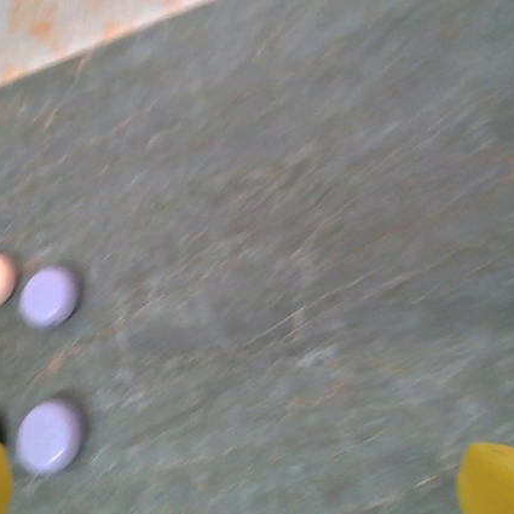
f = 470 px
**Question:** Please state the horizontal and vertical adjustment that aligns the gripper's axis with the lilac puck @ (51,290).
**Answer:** left by 14.4 cm, down by 9.4 cm

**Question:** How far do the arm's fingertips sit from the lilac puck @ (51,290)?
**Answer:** 31.6 cm

